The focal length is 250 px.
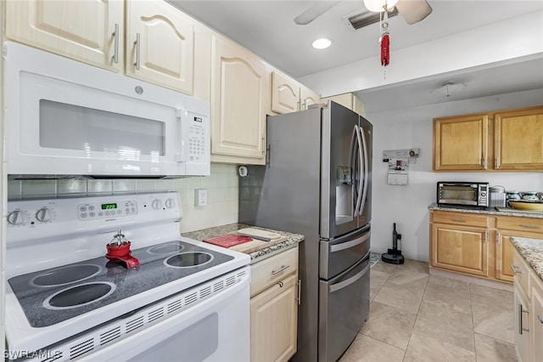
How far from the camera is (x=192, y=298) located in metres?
0.94

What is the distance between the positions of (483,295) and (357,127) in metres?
2.50

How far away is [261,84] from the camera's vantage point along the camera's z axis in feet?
5.80

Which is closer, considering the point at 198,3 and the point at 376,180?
the point at 198,3

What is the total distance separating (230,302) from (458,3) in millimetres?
2271

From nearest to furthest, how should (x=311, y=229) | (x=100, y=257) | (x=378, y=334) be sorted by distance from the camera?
(x=100, y=257)
(x=311, y=229)
(x=378, y=334)

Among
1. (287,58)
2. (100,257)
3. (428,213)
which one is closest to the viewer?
(100,257)

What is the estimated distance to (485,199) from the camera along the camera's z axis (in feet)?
10.3

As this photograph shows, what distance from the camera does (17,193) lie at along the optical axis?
104 centimetres

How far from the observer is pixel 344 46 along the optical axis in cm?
220

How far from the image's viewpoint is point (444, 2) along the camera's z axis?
5.43ft

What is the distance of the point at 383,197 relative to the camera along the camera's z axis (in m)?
4.12

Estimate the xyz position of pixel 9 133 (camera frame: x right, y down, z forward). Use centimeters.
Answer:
(-78, -14, 76)

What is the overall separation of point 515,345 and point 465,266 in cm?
157

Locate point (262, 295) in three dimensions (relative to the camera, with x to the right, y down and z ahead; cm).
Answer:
(-5, 61, 136)

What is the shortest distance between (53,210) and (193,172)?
579mm

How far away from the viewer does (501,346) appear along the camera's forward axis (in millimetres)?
1903

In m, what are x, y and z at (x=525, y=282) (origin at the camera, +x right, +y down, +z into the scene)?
(1.33, 0.53, 1.33)

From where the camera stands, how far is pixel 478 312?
2.38 metres

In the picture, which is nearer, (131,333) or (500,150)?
(131,333)

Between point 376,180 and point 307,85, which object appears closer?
point 307,85

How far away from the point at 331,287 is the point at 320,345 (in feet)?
1.20

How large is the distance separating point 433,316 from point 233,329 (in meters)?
2.10
